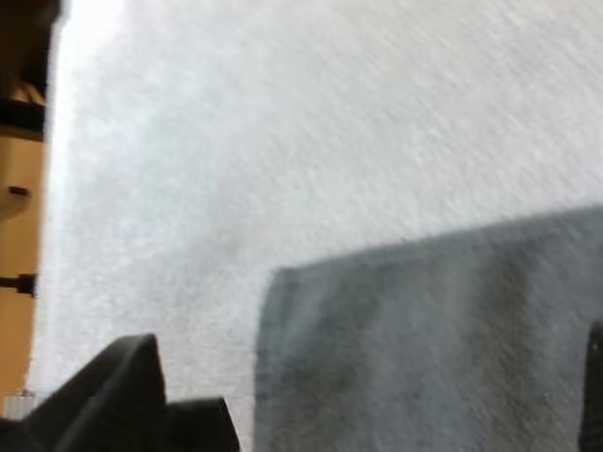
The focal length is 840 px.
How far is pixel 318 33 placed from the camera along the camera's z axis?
13.91 inches

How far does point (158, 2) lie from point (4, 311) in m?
1.691

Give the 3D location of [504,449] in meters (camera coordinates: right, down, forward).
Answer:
(0.058, 0.064, 0.242)

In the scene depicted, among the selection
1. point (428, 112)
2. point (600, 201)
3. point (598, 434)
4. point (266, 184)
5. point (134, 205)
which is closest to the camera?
point (598, 434)

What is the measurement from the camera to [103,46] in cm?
57.6

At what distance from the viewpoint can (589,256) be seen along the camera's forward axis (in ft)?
0.743

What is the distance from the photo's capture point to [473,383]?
0.256m

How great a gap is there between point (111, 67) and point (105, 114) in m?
0.031

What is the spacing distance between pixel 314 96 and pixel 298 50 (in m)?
0.028

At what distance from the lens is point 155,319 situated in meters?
0.449

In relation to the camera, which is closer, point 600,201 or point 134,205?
point 600,201

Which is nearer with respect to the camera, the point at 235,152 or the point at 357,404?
the point at 357,404

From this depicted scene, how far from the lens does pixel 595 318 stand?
0.222 metres

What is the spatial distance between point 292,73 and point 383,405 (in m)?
0.154

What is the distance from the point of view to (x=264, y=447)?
347 mm

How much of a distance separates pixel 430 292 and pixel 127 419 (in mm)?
184

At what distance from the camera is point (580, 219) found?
23.1 centimetres

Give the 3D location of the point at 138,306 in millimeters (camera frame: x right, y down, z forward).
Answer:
(-90, 44, 471)

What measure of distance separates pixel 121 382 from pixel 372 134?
0.735 feet

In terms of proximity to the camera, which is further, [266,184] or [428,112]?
[266,184]

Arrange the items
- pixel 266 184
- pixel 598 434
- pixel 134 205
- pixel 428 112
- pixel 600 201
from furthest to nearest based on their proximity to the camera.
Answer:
1. pixel 134 205
2. pixel 266 184
3. pixel 428 112
4. pixel 600 201
5. pixel 598 434

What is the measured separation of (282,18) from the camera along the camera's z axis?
38.1 centimetres

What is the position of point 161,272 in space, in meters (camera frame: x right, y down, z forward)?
(-0.075, 0.025, 0.453)
